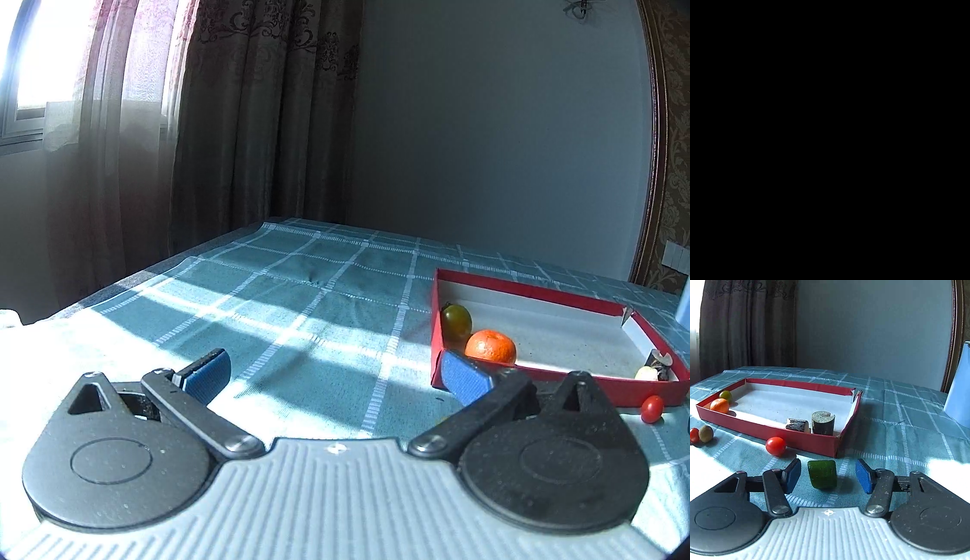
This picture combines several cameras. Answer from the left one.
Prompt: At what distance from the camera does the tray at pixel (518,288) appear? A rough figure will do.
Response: Maybe 14 inches.

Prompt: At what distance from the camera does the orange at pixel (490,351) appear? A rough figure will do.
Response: Maybe 9 inches.

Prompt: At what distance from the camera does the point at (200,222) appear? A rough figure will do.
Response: Maybe 33 inches.

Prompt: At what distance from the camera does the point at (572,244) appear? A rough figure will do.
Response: Maybe 38 inches.

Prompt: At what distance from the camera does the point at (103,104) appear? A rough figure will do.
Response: Maybe 19 inches.

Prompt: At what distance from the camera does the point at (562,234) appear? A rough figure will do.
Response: Maybe 38 inches.

